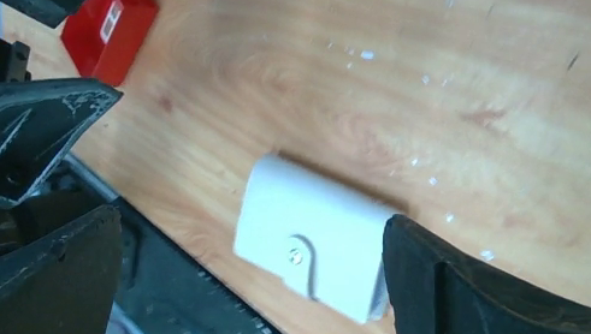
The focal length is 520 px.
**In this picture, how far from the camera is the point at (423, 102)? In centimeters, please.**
27.8 cm

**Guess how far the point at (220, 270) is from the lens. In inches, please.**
16.5 in

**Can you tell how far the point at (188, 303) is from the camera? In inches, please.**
17.9 in

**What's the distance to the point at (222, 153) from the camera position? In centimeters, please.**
39.1 cm

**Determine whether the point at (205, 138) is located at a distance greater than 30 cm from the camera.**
yes

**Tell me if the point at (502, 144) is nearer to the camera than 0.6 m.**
yes

